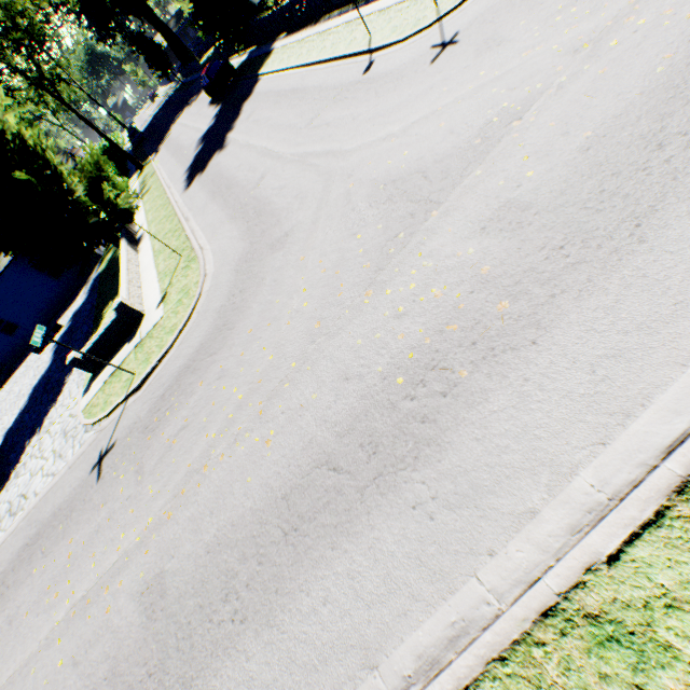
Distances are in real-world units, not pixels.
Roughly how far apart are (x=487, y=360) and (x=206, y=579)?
5.07 m

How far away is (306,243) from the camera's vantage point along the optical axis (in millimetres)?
7992

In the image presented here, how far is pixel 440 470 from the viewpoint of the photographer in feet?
12.7

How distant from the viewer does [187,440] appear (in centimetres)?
707

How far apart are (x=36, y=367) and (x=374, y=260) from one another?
866 inches

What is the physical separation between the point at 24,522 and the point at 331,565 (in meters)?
11.0

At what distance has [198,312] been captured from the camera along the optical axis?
31.9 feet

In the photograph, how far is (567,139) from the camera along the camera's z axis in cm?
501

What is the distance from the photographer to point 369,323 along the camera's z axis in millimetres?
5594

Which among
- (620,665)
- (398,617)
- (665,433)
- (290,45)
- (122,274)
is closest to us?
(620,665)

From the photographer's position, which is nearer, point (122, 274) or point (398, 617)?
point (398, 617)

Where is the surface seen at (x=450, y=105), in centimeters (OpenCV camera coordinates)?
(220, -501, 721)

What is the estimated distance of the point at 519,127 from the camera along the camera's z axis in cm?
571

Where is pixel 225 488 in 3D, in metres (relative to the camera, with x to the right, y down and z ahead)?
(-1.98, 2.39, 5.73)

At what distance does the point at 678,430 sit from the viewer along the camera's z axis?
9.53 feet

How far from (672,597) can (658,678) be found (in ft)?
1.68

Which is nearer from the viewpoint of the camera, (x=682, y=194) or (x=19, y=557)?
(x=682, y=194)

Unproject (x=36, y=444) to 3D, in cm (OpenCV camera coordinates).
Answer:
(-1136, 367, 1269)

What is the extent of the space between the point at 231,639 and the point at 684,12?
34.5 ft

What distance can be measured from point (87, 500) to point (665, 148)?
12.5 meters

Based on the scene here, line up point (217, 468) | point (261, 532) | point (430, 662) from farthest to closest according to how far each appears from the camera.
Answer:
point (217, 468), point (261, 532), point (430, 662)

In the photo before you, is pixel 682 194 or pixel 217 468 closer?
pixel 682 194

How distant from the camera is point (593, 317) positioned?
370cm
